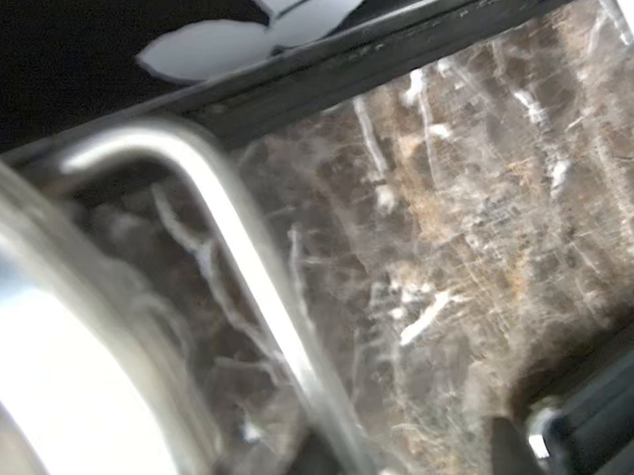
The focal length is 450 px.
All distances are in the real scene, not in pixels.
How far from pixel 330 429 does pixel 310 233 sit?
17.2 centimetres

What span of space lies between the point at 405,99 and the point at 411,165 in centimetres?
3.9

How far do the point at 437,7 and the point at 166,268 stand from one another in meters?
0.26

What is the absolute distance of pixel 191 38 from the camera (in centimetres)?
24.2

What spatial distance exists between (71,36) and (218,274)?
0.12 m

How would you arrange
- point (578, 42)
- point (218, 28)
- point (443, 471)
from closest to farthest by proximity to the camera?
point (218, 28), point (443, 471), point (578, 42)

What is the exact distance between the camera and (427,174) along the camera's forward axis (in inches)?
10.60

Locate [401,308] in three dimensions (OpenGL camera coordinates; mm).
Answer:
(51, -39, -264)

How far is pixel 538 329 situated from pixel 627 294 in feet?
0.26

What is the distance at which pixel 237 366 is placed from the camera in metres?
0.25

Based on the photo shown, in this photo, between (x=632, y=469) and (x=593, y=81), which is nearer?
(x=632, y=469)

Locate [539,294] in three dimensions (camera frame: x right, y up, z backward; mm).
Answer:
(146, -36, -276)

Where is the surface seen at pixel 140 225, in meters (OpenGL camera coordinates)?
(-0.084, 0.007, -0.248)

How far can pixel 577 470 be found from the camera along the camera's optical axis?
249 millimetres

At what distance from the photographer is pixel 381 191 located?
10.43 inches

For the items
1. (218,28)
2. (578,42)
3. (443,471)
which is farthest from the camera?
(578,42)

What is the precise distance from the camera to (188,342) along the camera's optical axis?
249 mm

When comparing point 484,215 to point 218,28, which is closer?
point 218,28

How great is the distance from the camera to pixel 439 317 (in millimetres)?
267

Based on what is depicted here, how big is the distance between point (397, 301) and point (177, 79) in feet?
0.59

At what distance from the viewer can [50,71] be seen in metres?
0.22

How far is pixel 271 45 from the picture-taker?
0.29 meters
